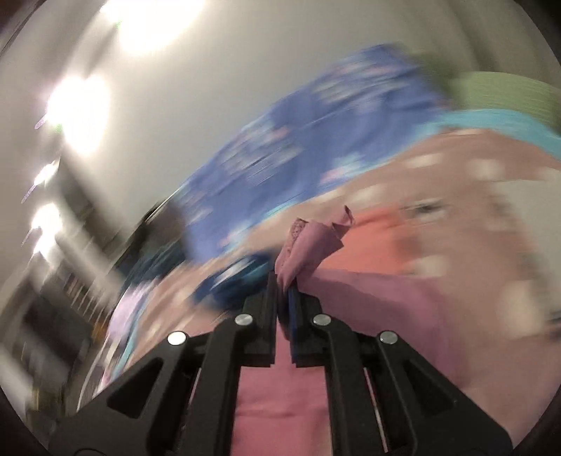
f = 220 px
| distance the surface at 428,240 to the surface at 182,166 | 53.8 inches |
| distance the surface at 265,308 to the surface at 231,201 | 40.5 inches |
| distance the surface at 167,304 to the surface at 103,308 | 106.1 inches |
| the surface at 265,308 camera depth | 3.5 inches |
| farther item, the surface at 137,154 vs the surface at 428,240 | The surface at 137,154 |
| the surface at 231,201 observed depth | 42.5 inches |
